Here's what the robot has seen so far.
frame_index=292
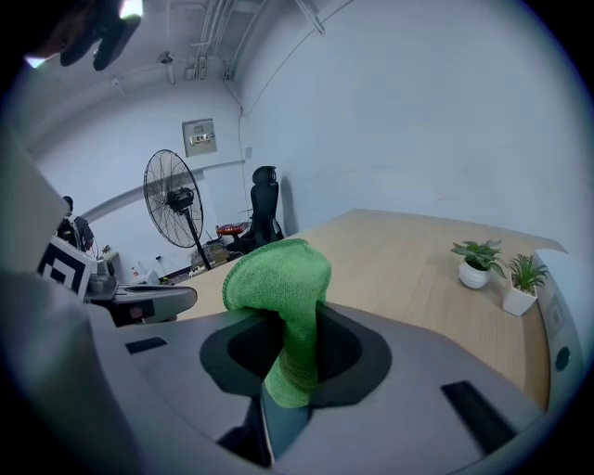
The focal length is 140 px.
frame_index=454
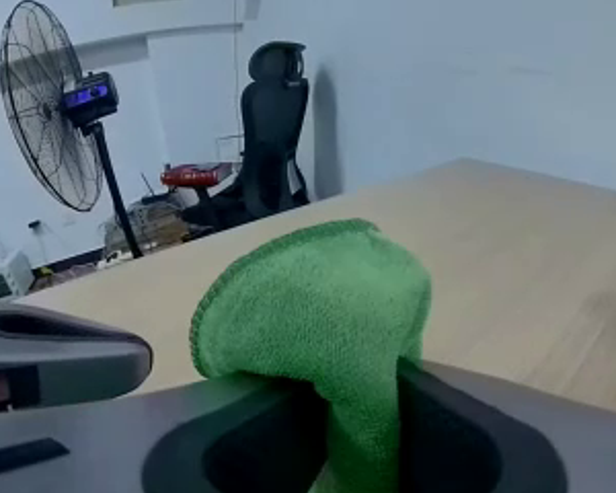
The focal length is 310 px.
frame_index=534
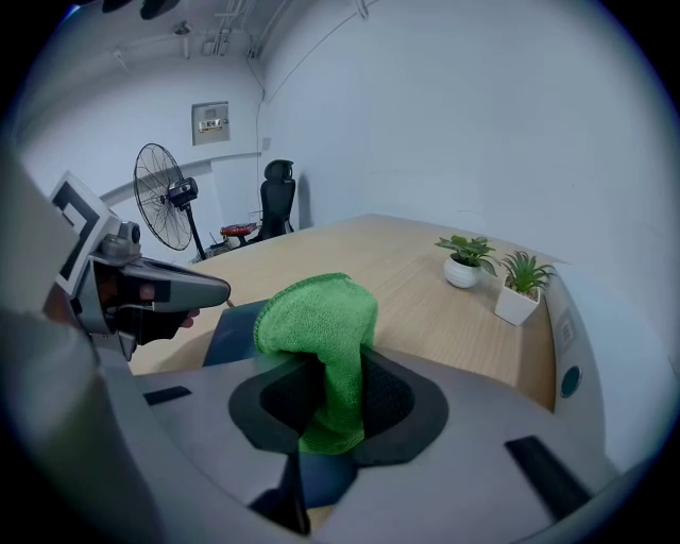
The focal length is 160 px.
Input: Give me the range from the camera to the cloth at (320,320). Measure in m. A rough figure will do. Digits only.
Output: 0.1
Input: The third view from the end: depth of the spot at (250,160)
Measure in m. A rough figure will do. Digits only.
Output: 2.0
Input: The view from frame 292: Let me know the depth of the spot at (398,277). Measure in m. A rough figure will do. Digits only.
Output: 0.2
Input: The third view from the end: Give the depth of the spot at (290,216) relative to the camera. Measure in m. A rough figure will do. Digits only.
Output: 1.6
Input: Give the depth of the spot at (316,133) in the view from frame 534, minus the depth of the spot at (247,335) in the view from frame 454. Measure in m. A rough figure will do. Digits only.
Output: 1.0
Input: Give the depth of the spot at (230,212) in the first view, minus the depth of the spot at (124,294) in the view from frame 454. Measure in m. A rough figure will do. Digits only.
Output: 1.8
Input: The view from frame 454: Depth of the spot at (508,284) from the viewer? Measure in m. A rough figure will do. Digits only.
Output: 0.3
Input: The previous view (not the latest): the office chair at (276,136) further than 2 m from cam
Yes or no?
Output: no
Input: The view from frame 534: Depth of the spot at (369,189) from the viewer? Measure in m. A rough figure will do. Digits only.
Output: 0.9
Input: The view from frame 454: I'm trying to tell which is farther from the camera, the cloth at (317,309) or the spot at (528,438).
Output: cloth at (317,309)
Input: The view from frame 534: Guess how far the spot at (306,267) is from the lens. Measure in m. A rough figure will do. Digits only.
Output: 0.3
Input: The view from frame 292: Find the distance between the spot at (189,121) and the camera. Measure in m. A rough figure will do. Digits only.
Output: 1.5
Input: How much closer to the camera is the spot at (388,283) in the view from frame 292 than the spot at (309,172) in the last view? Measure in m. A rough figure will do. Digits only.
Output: 1.1
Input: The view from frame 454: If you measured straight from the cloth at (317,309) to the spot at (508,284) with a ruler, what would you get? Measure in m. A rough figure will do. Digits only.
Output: 0.3
